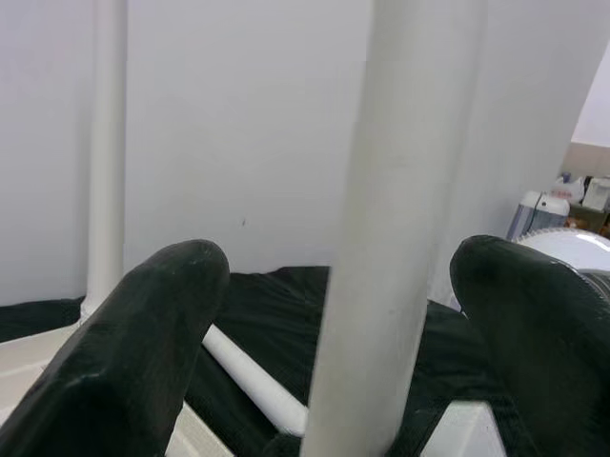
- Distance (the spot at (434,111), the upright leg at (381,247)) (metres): 0.029
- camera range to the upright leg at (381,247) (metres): 0.081
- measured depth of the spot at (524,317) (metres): 0.074
